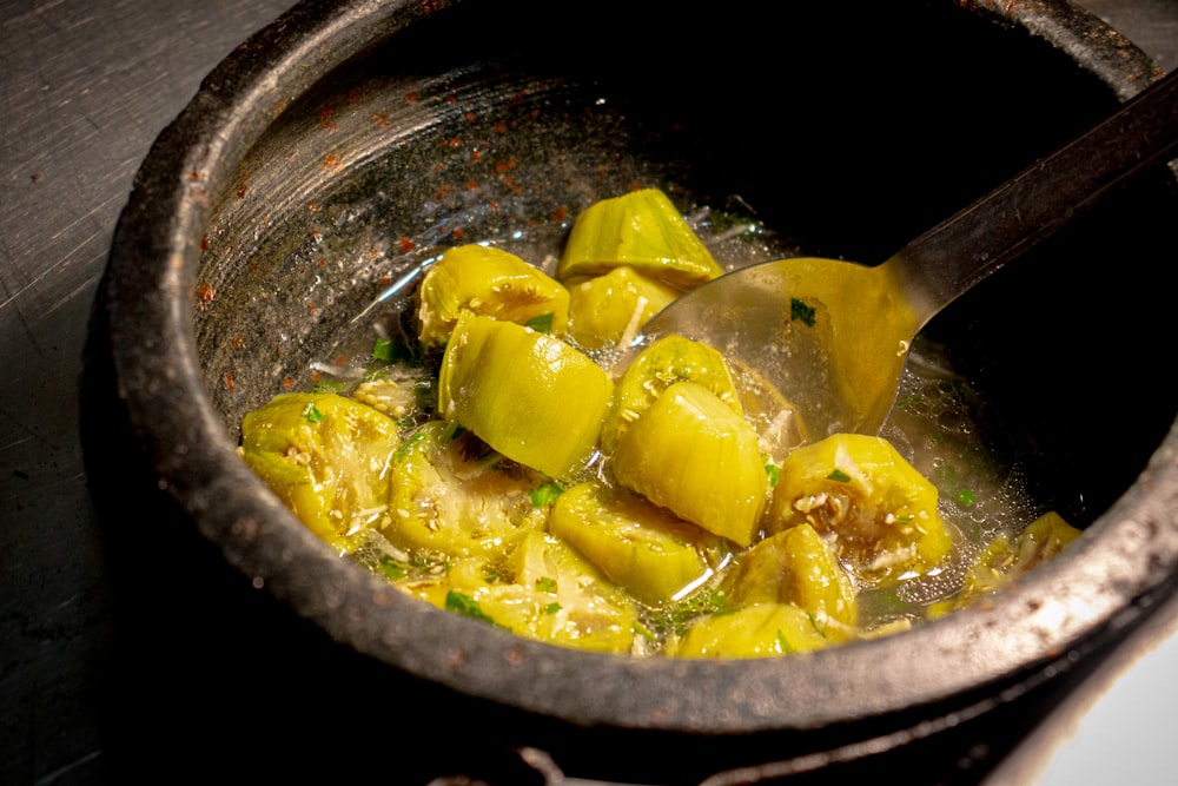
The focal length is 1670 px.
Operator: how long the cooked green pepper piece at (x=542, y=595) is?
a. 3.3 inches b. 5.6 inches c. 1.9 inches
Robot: c
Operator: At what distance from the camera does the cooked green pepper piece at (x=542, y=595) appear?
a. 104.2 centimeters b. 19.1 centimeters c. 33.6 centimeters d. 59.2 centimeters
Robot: c
